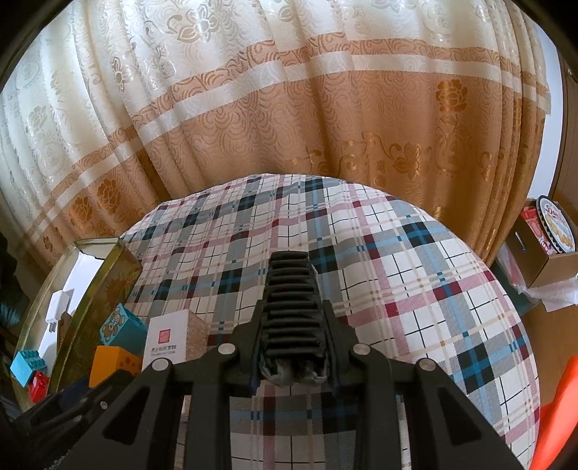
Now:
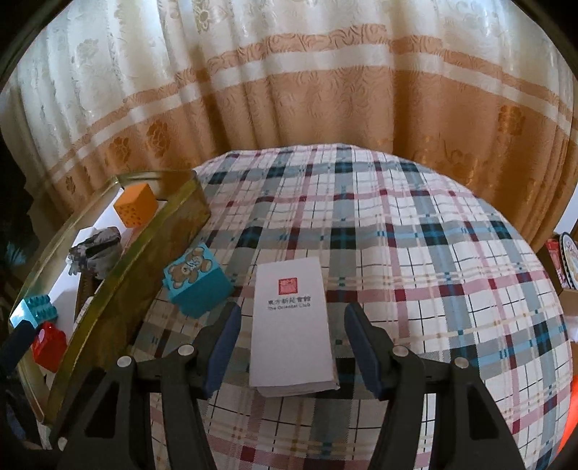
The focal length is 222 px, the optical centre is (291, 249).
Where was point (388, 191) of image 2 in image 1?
[281, 220]
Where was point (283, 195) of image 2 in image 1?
[192, 243]
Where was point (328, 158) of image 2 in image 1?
[235, 195]
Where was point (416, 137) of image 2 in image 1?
[337, 145]
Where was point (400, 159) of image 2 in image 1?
[307, 178]
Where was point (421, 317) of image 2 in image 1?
hidden
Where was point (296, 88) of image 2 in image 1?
[205, 130]
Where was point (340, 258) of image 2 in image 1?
[224, 302]
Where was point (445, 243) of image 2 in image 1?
[334, 269]
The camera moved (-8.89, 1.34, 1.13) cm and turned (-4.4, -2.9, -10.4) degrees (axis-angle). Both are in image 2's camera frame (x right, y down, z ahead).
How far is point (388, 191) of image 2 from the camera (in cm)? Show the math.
In image 1: (281, 220)
Lens distortion: too large to triangulate
Estimated depth: about 20.2 cm
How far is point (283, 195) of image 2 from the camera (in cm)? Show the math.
In image 1: (192, 243)
Lens distortion: too large to triangulate
Estimated depth: about 23.0 cm
